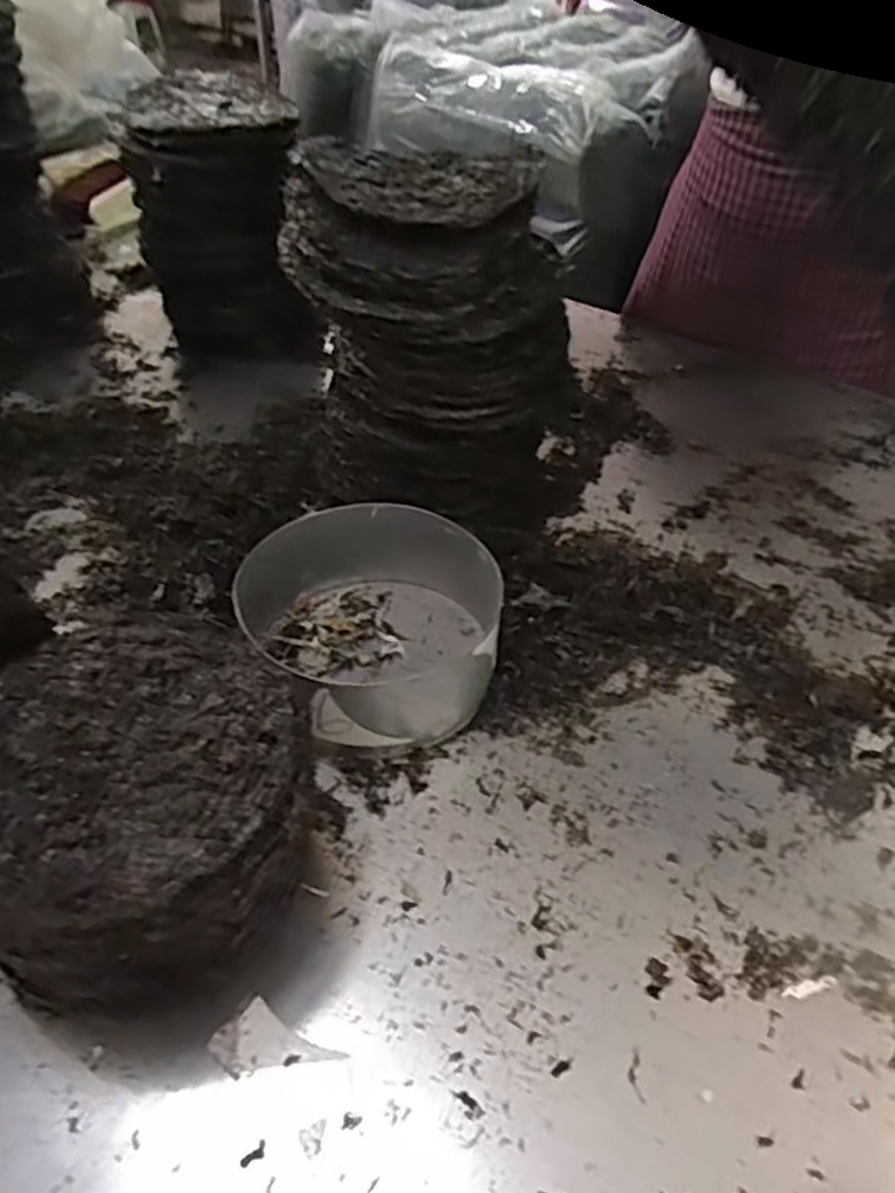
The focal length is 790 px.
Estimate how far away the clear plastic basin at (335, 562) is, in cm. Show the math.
Edges: (231, 602), (504, 602)
True size ≈ 22.4 cm
Size in pixels = 504 - 231 = 273 px
Depth = focal length · true size / size in pixels = 790 · 22.4 / 273 = 64.8 cm
